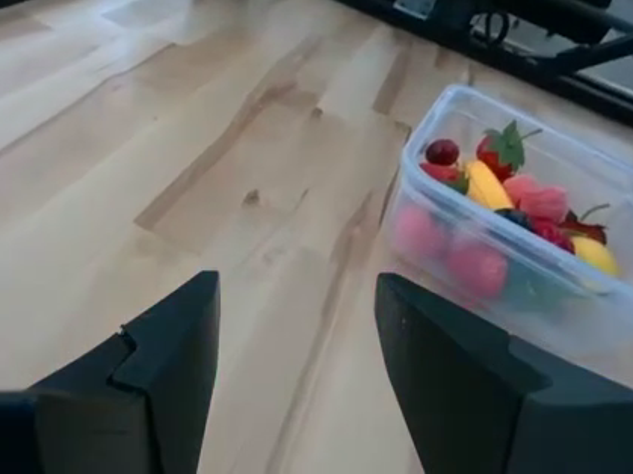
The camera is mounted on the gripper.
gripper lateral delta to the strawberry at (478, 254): right 4.3 inches
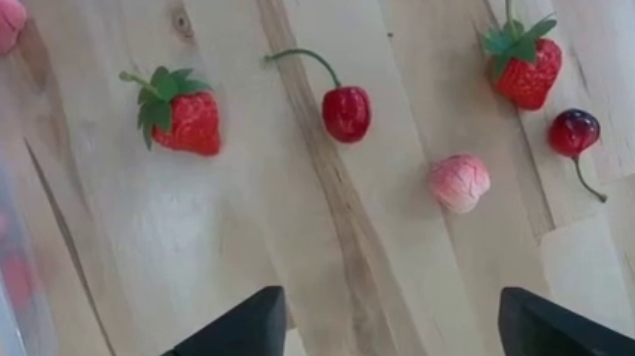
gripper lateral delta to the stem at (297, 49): left 1.6 inches
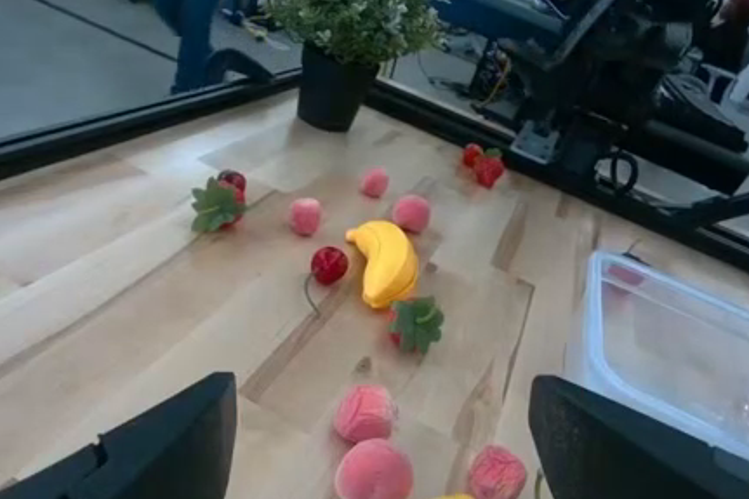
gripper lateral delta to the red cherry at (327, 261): left 0.6 inches
